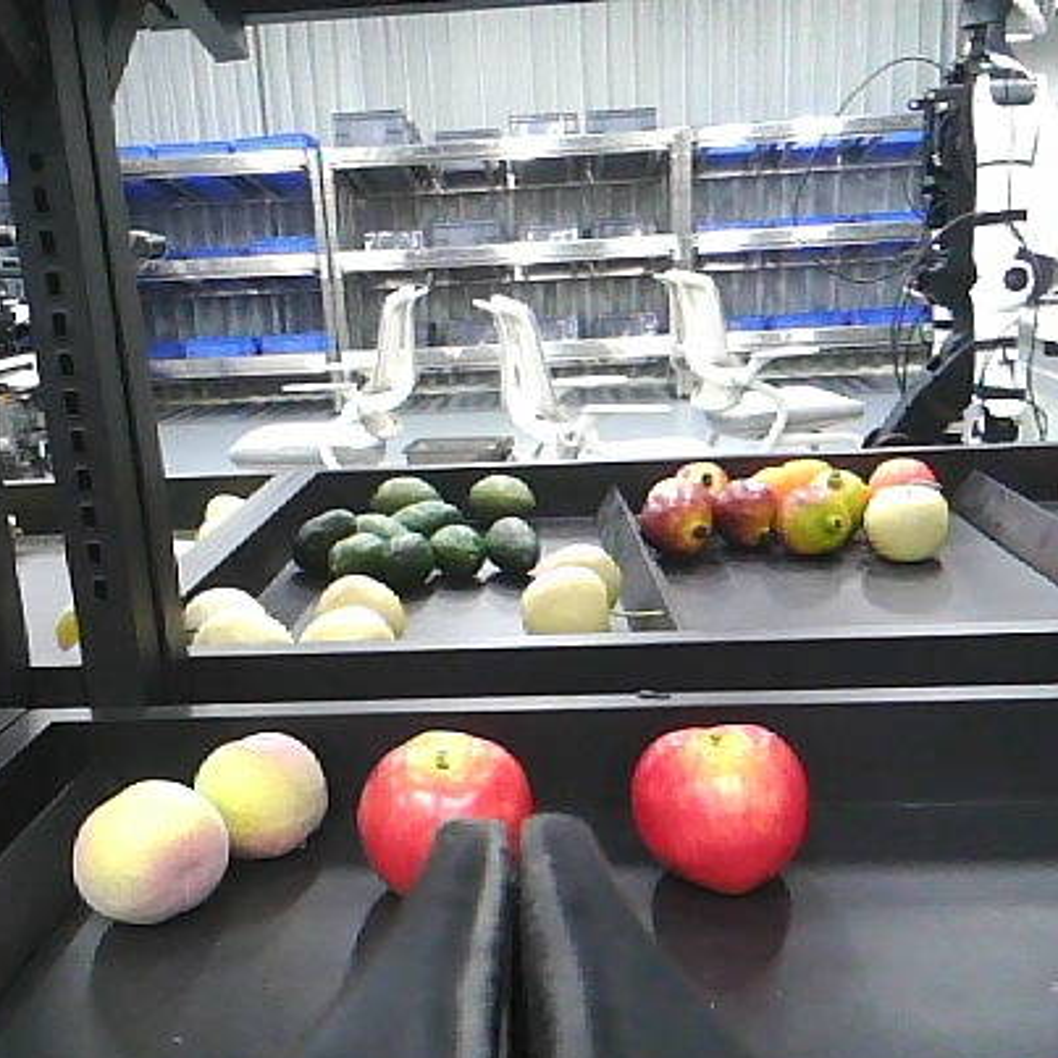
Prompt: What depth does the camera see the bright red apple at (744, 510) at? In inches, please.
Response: 55.1

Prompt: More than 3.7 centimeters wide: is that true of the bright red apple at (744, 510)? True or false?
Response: true

